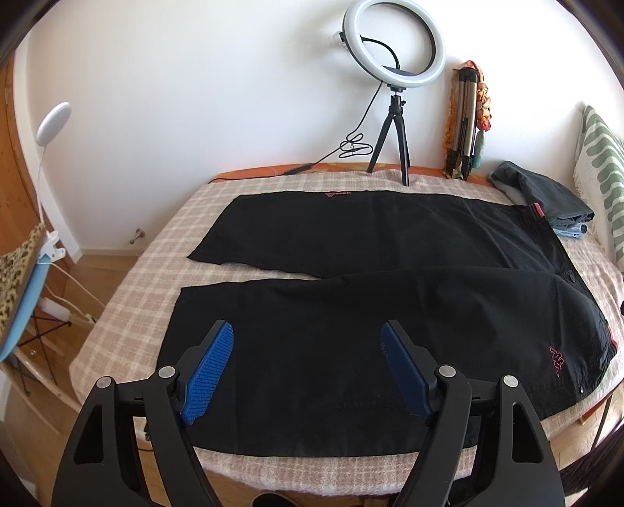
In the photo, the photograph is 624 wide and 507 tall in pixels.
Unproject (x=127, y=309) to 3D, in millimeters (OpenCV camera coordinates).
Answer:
(-265, 76, 274)

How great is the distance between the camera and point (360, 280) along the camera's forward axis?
0.244 metres

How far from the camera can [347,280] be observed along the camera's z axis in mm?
249

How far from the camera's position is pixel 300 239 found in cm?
33.9

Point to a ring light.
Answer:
(394, 43)

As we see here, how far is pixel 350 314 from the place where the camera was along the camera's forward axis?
9.19 inches

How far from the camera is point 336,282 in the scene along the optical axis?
25.2 cm

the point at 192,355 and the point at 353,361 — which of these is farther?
the point at 353,361

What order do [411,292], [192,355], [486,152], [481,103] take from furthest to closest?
[486,152] > [481,103] > [411,292] > [192,355]

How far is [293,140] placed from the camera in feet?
1.872

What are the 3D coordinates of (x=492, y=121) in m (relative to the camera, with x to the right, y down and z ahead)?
(0.503, -0.372, 0.422)

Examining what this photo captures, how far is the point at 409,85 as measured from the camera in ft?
1.243

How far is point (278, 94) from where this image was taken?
0.488 metres

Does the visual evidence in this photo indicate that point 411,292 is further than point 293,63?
No

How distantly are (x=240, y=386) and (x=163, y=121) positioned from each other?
2.403ft

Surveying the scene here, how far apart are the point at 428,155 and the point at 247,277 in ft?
1.812

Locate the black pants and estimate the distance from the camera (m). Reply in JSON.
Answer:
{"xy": [390, 312], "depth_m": 0.225}

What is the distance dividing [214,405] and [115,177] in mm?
952

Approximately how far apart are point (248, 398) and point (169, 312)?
16.1 cm
